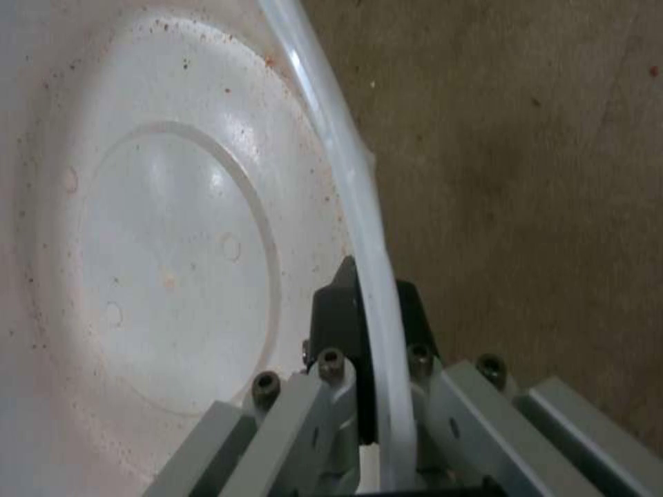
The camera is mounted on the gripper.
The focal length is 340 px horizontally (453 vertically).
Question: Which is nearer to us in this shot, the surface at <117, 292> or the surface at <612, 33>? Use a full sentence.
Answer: Of the surface at <612, 33> and the surface at <117, 292>, the one nearer the lens is the surface at <117, 292>.

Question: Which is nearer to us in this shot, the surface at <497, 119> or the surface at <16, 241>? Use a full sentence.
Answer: Of the surface at <16, 241> and the surface at <497, 119>, the one nearer the lens is the surface at <16, 241>.

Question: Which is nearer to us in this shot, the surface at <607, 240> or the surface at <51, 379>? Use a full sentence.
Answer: Of the surface at <51, 379> and the surface at <607, 240>, the one nearer the lens is the surface at <51, 379>.

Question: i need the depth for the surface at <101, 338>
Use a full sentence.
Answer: Seen from the camera, the surface at <101, 338> lies at a depth of 20.6 cm.

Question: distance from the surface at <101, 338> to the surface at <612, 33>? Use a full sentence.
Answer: The surface at <612, 33> lies at a distance from the surface at <101, 338> of about 71.7 cm.

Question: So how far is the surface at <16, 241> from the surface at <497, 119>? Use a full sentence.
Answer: distance from the surface at <16, 241> to the surface at <497, 119> is roughly 64.4 cm

